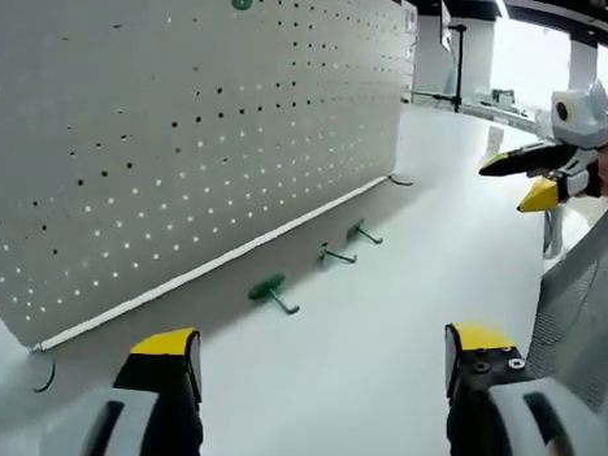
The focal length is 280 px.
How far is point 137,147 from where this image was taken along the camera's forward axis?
0.211 metres

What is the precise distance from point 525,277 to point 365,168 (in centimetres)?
33.8

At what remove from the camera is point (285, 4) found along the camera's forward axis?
23.9 centimetres

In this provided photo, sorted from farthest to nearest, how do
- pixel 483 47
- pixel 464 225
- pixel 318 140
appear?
pixel 483 47 → pixel 464 225 → pixel 318 140

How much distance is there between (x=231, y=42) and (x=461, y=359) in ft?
1.000

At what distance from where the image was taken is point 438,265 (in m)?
0.326

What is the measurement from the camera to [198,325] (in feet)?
0.839

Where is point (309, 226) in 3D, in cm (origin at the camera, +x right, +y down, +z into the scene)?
(0.9, -0.2, 41.2)

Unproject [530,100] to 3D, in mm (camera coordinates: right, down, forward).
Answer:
(4084, -2207, 3285)

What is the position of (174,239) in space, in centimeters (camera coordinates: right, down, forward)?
(-14.2, 1.5, 27.9)

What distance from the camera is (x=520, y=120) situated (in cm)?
238.1

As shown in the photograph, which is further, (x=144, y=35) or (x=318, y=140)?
(x=318, y=140)

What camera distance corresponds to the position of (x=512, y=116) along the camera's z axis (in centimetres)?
244.0

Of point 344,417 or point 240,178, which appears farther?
point 240,178

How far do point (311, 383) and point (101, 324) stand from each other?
0.779ft

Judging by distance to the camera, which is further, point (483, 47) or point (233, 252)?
point (483, 47)

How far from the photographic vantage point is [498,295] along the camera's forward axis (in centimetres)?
26.8

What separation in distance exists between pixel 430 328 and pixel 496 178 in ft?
1.817

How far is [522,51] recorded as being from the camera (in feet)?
9.780

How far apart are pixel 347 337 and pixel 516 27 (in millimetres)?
5905

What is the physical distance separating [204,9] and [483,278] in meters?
0.442

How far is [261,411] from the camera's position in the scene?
0.184 meters

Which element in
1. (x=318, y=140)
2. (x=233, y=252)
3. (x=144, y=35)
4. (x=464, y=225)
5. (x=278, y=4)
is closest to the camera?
(x=144, y=35)
